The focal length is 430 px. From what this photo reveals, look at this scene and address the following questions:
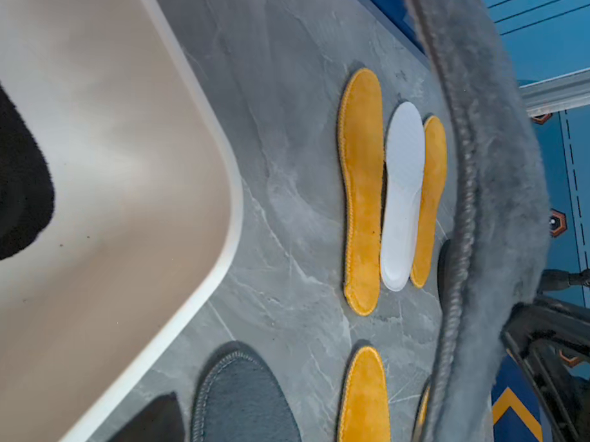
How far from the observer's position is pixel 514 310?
0.512 ft

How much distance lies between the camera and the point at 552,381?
0.164 metres

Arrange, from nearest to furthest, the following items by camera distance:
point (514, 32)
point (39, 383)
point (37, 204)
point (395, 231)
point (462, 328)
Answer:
point (462, 328)
point (39, 383)
point (37, 204)
point (395, 231)
point (514, 32)

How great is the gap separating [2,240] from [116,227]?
5.0cm

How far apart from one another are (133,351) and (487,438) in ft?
1.964

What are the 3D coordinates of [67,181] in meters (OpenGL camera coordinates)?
(-0.109, 0.020, -0.244)

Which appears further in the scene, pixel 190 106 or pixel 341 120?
pixel 341 120

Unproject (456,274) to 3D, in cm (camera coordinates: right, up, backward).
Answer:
(5.2, -1.6, -13.3)

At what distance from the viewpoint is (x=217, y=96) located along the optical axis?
316mm

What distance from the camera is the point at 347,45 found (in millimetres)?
447

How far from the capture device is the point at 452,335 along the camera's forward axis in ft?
0.450

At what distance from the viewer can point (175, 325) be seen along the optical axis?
0.659ft

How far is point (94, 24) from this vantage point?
0.219 m

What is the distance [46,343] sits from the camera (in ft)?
0.723

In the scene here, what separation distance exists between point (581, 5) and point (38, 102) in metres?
0.597

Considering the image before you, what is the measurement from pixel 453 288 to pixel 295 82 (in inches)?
11.19

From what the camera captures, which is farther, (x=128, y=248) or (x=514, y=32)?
(x=514, y=32)

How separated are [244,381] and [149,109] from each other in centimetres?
17.4

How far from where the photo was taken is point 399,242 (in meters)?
0.466

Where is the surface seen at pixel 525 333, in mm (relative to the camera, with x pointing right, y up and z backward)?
(92, -42, -162)

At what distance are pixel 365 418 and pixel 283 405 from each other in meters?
0.104

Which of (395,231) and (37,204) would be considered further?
(395,231)

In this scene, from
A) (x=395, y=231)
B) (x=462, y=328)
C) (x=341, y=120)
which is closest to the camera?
(x=462, y=328)
